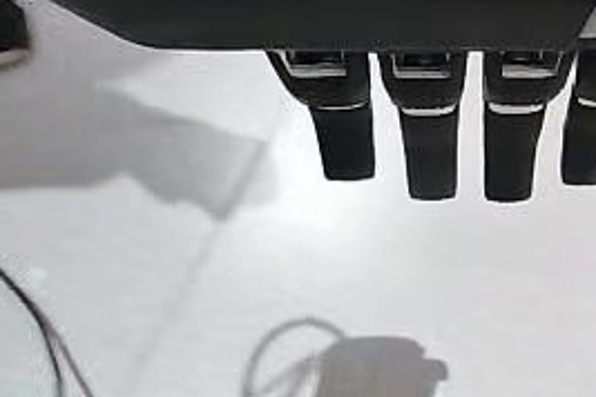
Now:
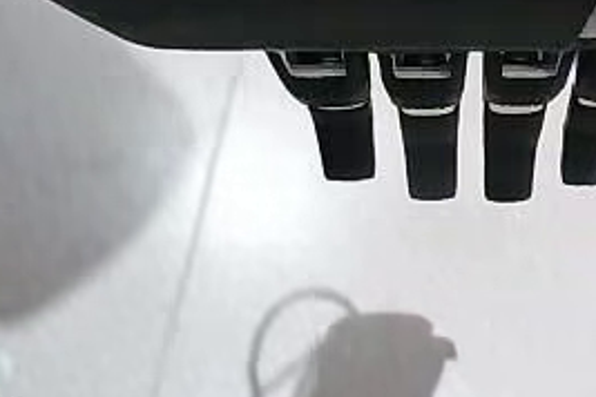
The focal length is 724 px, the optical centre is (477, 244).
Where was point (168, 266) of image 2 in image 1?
[200, 227]
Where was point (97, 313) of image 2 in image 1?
[126, 253]
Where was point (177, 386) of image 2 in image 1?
[179, 336]
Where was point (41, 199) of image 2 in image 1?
[106, 142]
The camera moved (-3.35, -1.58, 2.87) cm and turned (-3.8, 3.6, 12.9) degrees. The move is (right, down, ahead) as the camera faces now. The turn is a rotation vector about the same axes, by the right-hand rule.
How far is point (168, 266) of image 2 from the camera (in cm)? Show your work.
Same point in image 1: (200, 227)
Lens distortion: small
Without the rotation = (200, 227) rotated by (3.8, -3.6, -12.9) degrees = (144, 247)
Parallax in x = 144 − 168 = -24 px
Pixels from centre = 144 − 477 = -333 px
Depth = (focal length × move right − pixels from centre × move ahead) ÷ parallax = (724 × (-3.35) − (-333) × 2.87) ÷ (-24) = (-2425.4 − (-955.71)) ÷ (-24) = -1469.69 ÷ (-24) = 61.2 cm
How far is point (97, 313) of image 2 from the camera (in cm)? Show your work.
Same point in image 1: (126, 253)
Lens distortion: small
Without the rotation = (126, 253) rotated by (3.8, -3.6, -12.9) degrees = (75, 291)
Parallax in x = 75 − 97 = -22 px
Pixels from centre = 75 − 477 = -402 px
Depth = (focal length × move right − pixels from centre × move ahead) ÷ parallax = (724 × (-3.35) − (-402) × 2.87) ÷ (-22) = (-2425.4 − (-1153.74)) ÷ (-22) = -1271.66 ÷ (-22) = 57.8 cm
